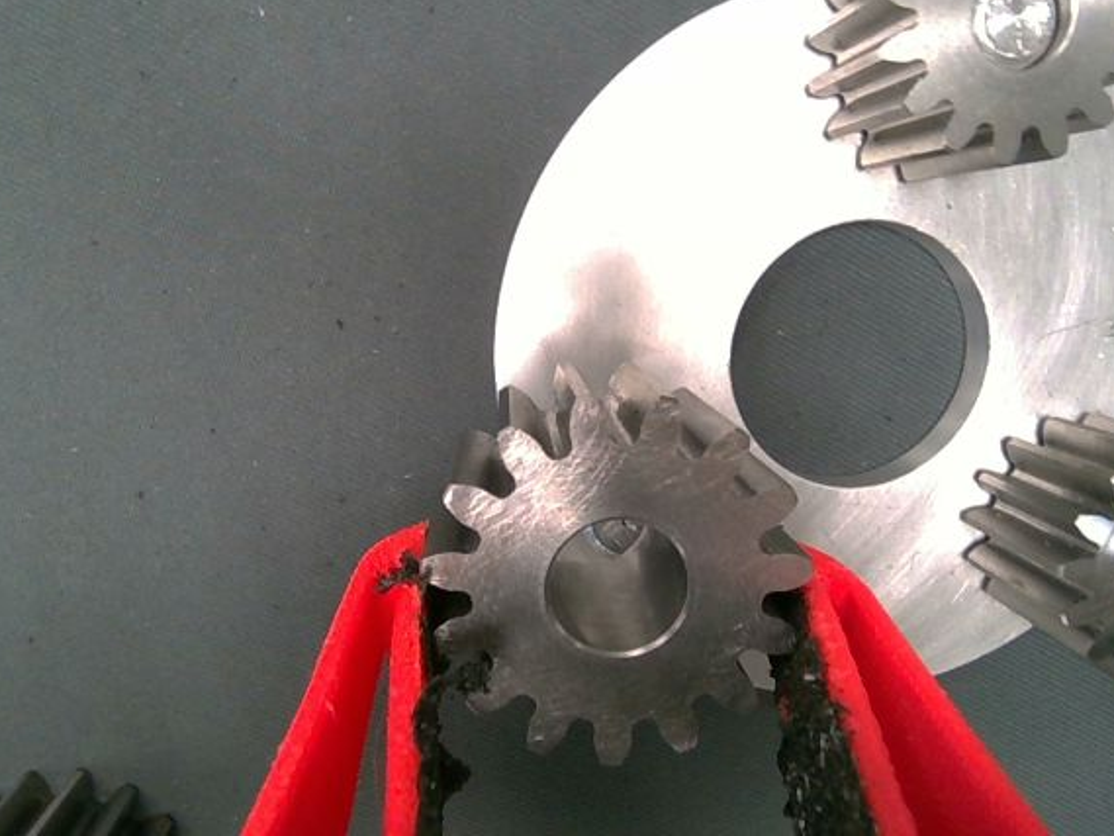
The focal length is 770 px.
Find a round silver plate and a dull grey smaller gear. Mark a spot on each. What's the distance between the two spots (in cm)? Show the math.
Round silver plate: pixel (699, 169), depth ≈ 13.9 cm
Dull grey smaller gear: pixel (1056, 553), depth ≈ 13.2 cm
Difference across the image ≈ 9.2 cm
Depth difference = 13.9 − 13.2 = 0.7 cm
Straight-line distance = √(difference across the image² + depth difference²) = √(9.2² + 0.7²) = 9.2 cm
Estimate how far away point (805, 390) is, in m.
0.153
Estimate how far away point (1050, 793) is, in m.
0.176
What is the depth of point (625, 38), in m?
0.140
